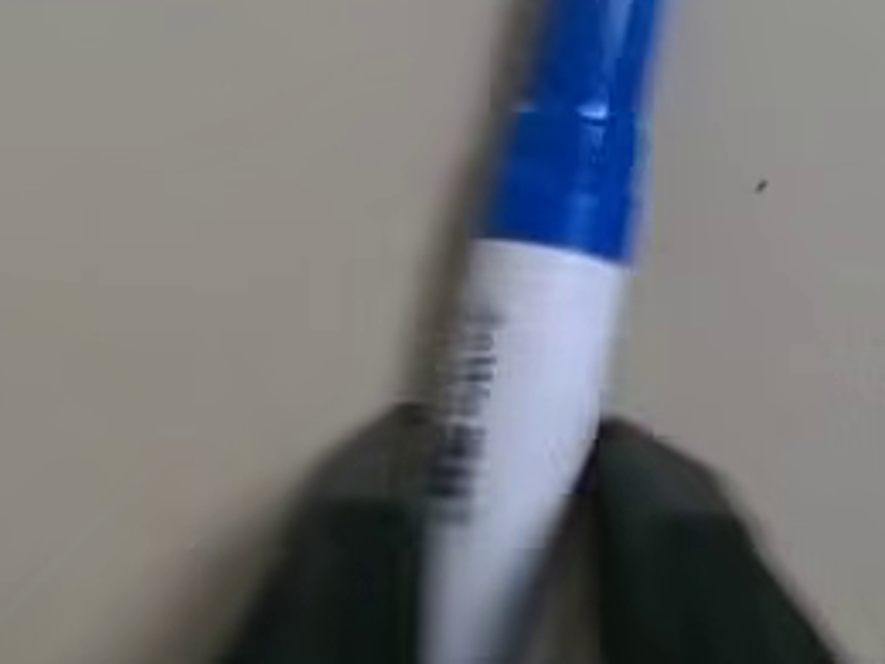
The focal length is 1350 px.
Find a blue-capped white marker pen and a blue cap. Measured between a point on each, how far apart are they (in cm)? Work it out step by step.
Blue-capped white marker pen: at (553, 257), depth ≈ 12.1 cm
Blue cap: at (566, 188), depth ≈ 12.1 cm
Offset across the image ≈ 0.6 cm
Depth offset = 12.1 - 12.1 = 0.0 cm
Total distance = √(offset across the image² + depth offset²) = √(0.6² + 0.0²) = 0.6 cm
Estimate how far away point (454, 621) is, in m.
0.120
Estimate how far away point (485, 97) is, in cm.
14.9
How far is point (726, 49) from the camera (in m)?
0.149
